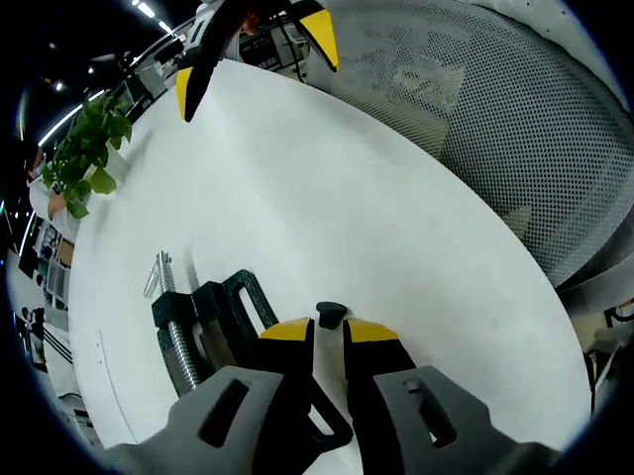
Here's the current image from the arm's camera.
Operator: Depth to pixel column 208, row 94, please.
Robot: 438 mm
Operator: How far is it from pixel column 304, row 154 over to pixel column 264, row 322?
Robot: 161 mm
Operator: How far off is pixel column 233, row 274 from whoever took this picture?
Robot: 154 mm
